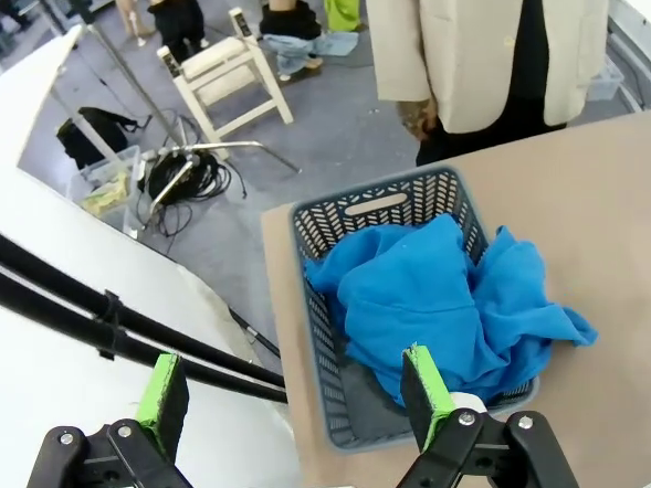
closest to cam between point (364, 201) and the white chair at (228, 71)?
Point (364, 201).

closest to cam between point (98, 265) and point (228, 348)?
Point (98, 265).

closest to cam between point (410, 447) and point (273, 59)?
Point (410, 447).

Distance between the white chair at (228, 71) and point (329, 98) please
0.53 metres.

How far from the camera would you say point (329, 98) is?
1.95 metres.

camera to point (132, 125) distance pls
2.15 metres.

